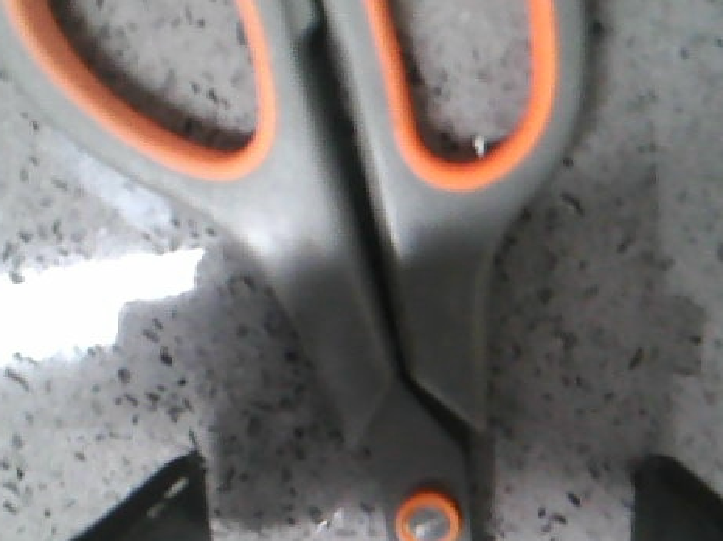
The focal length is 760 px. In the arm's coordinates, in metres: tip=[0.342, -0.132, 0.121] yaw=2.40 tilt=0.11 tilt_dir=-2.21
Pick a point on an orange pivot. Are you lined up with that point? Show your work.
Orange pivot: at (428, 521)
Spot straight below the gripper: (435, 494)
Error right in the image ≈ -0.002 m
Error up in the image ≈ -0.004 m
Image right, in the arm's axes = (cos(yaw), sin(yaw)) = (cos(2.40), sin(2.40)) = (-0.737, 0.675)
Image up, in the arm's axes = (-sin(yaw), cos(yaw)) = (-0.675, -0.737)
Move = error right × image right + error up × image up = -0.002 × (-0.737, 0.675) + (-0.004) × (-0.675, -0.737) = (0.004, 0.002) m
New position = tip + move = (0.342, -0.132) + (0.004, 0.002) = (0.346, -0.130) m
Length of the move = √(0.004² + 0.002²) = 0.004 m
Lined up (within 0.02 m)? 0.004 < 0.02, so yes
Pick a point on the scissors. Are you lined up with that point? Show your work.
Scissors: at (380, 259)
Spot straight below the gripper: (435, 494)
Error right in the image ≈ -0.008 m
Error up in the image ≈ 0.038 m
Image right, in the arm's axes = (cos(yaw), sin(yaw)) = (cos(2.40), sin(2.40)) = (-0.737, 0.675)
Image up, in the arm's axes = (-sin(yaw), cos(yaw)) = (-0.675, -0.737)
Move = error right × image right + error up × image up = -0.008 × (-0.737, 0.675) + 0.038 × (-0.675, -0.737) = (-0.020, -0.033) m
New position = tip + move = (0.342, -0.132) + (-0.020, -0.033) = (0.322, -0.165) m
Length of the move = √((-0.020)² + (-0.033)²) = 0.039 m
Lined up (within 0.02 m)? 0.039 ≥ 0.02, so no
